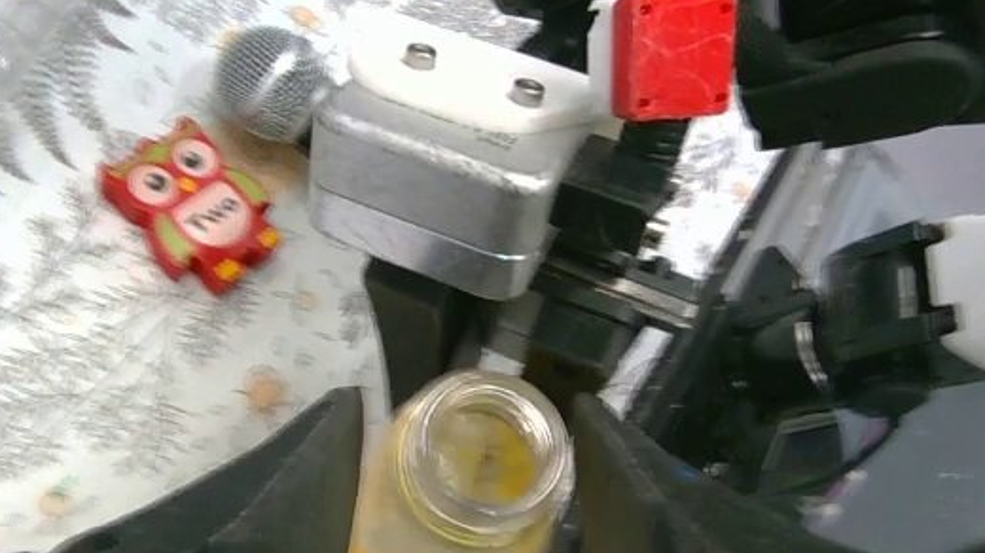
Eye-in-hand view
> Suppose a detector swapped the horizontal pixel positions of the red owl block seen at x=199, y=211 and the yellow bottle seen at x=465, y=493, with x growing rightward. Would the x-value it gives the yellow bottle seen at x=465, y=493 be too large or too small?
Too small.
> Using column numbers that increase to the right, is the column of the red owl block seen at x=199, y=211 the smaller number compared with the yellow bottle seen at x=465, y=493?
Yes.
